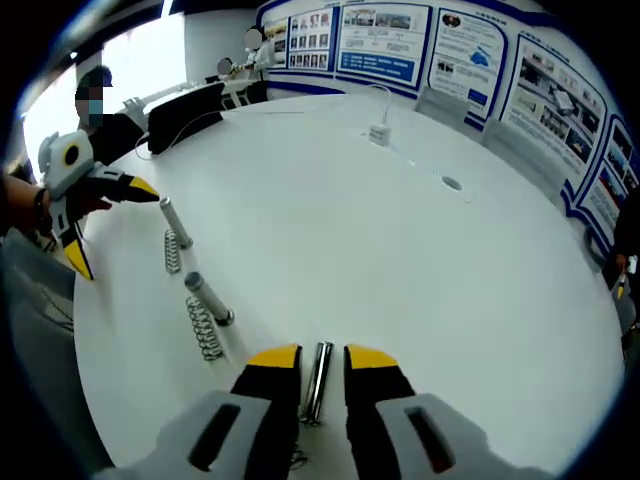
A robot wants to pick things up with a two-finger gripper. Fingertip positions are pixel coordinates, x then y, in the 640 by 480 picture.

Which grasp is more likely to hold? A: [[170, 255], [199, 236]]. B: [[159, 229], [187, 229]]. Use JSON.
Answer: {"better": "B", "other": "misses"}

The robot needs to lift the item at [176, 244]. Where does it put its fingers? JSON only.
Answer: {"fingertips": [[160, 232], [186, 213]]}

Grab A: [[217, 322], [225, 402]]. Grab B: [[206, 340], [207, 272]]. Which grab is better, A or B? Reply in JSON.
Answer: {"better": "B", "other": "misses"}

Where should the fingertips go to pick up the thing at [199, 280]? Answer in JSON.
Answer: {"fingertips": [[193, 318], [229, 285]]}

